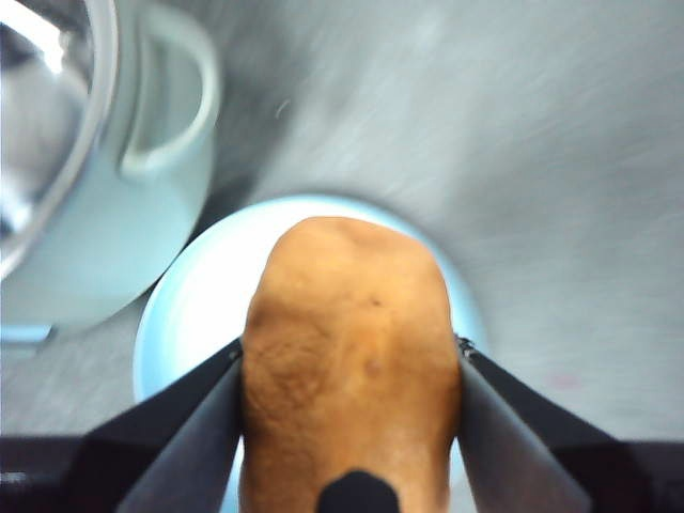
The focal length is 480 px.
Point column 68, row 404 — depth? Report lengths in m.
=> Around 0.314 meters.
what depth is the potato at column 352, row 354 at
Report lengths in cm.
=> About 9.6 centimeters from the camera.
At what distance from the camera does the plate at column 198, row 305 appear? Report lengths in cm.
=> The camera is 30.4 centimeters from the plate at column 198, row 305.
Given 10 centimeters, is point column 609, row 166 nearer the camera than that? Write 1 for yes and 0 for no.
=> 0
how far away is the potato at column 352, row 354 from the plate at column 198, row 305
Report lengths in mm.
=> 230 millimeters
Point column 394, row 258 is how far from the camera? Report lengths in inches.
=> Maybe 4.5 inches.
